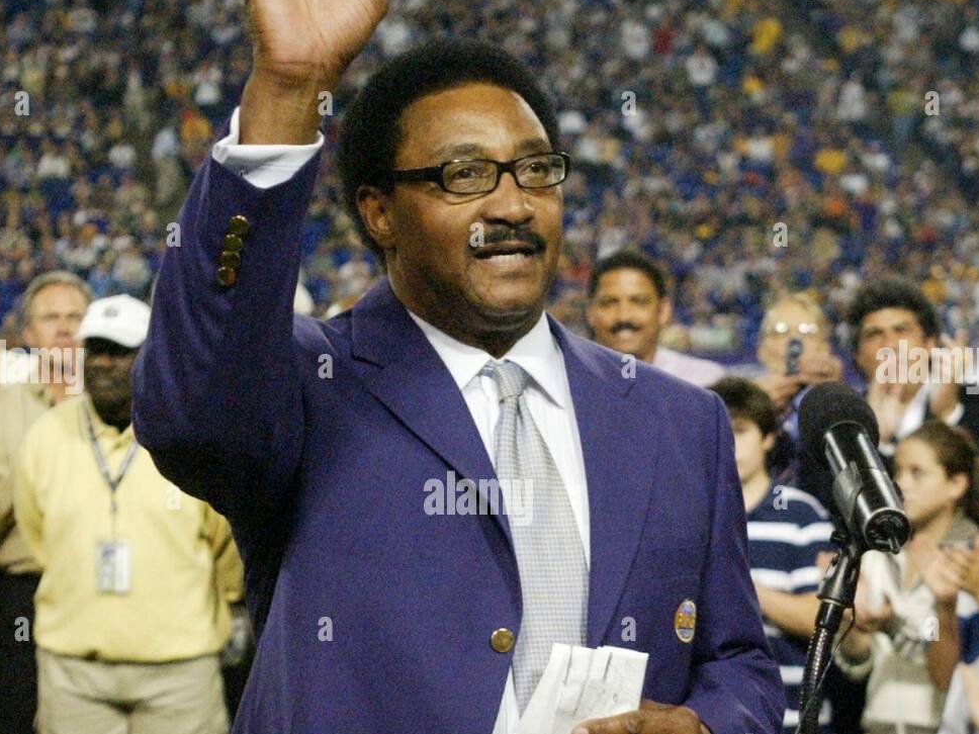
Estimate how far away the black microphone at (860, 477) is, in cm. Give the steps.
Opposite edges: (824, 383), (879, 551)
Physical size across the view ~ 18.5 cm
Size in pixels = sqrt((879 - 824)**2 + (551 - 383)**2) = 177 px
Focal length ~ 1920 px
Distance = focal length * physical size / size in pixels = 1920 * 18.5 / 177 = 200.7 cm
